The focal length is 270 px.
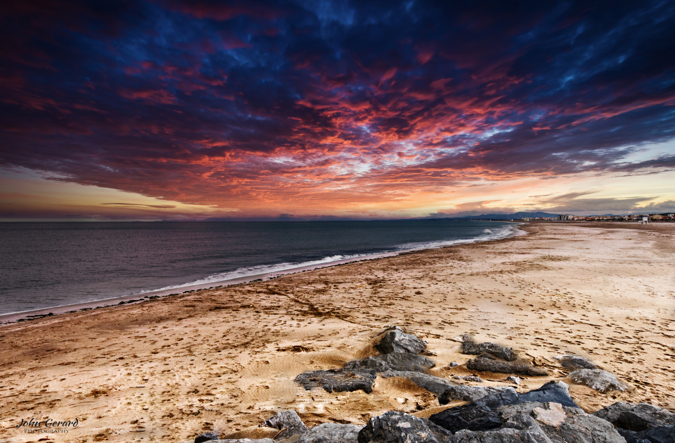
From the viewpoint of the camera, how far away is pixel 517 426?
337 cm

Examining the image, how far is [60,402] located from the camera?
19.3ft

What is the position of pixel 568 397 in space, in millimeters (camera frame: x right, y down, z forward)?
(3805, 2891, 4469)

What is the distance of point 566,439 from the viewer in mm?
3281

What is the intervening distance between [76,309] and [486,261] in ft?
101

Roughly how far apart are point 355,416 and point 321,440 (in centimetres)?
132

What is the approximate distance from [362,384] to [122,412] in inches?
188

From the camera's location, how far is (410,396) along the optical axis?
5312mm

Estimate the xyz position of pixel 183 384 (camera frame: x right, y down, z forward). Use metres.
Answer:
(-3.61, 3.83, 6.37)

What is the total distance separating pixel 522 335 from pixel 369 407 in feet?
21.5

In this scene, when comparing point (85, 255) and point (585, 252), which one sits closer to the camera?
point (585, 252)

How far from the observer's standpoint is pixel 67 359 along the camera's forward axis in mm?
8492

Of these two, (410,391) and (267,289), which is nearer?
(410,391)

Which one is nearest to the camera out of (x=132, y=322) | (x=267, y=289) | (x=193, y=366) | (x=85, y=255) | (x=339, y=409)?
(x=339, y=409)

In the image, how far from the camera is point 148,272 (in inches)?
1120

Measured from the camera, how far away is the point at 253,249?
48.1m

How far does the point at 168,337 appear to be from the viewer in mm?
10016

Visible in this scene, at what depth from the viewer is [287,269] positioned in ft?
91.4

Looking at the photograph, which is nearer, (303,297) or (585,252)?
(303,297)

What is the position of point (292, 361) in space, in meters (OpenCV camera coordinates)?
(-1.22, 3.79, 7.32)

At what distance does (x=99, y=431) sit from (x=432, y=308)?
11148mm

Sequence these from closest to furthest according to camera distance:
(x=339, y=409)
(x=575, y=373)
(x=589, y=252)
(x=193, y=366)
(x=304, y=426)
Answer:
1. (x=304, y=426)
2. (x=339, y=409)
3. (x=575, y=373)
4. (x=193, y=366)
5. (x=589, y=252)

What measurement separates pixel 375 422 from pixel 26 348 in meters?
13.3
